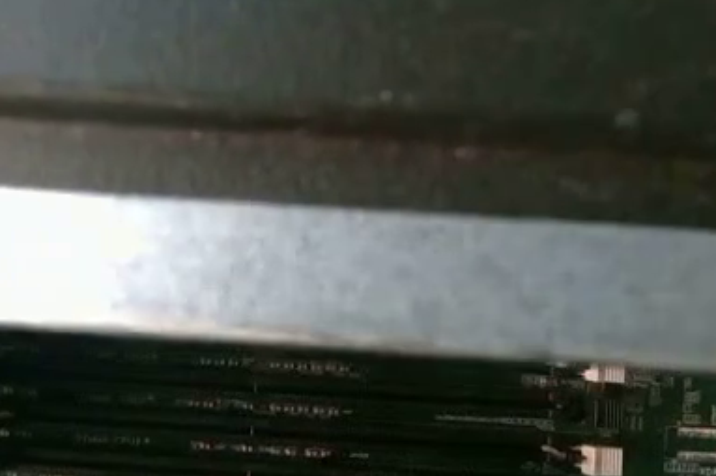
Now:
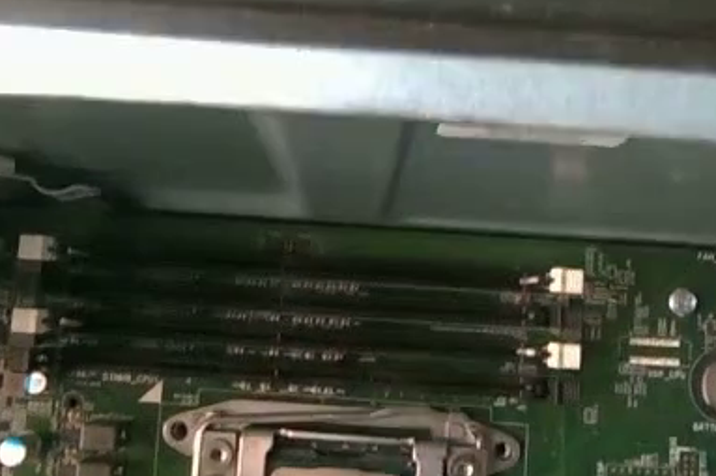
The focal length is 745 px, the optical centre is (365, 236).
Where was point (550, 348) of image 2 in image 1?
[585, 450]
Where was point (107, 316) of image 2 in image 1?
[44, 404]
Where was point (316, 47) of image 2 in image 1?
[221, 201]
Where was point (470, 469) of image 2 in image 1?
out of view
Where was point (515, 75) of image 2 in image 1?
[638, 259]
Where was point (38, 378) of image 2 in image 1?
out of view
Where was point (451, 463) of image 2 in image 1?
out of view
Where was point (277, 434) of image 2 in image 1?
out of view
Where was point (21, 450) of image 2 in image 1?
out of view
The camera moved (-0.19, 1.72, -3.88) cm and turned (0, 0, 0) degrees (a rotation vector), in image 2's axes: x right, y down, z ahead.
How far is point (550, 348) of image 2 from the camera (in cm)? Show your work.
Same point in image 1: (585, 450)
Lens distortion: small
With the camera's turn undone = (585, 450) rotated by (0, 0, 0) degrees = (585, 450)
Shift in y = 450 - 348 = 102 px
Pixels from centre = 450 - 236 = 214 px
Depth = (focal length × move down - pixels from centre × move ahead) / shift = (745 × 1.72 - 214 × (-3.88)) / 102 = (1281.4 - (-830.32)) / 102 = 2111.72 / 102 = 20.7 cm
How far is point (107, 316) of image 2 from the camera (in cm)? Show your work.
Same point in image 1: (44, 404)
Lens distortion: small
With the camera's turn undone = (44, 404) rotated by (0, 0, 0) degrees = (44, 404)
Shift in y = 404 - 316 = 88 px
Pixels from centre = 404 - 236 = 168 px
Depth = (focal length × move down - pixels from centre × move ahead) / shift = (745 × 1.72 - 168 × (-3.88)) / 88 = (1281.4 - (-651.84)) / 88 = 1933.24 / 88 = 22.0 cm
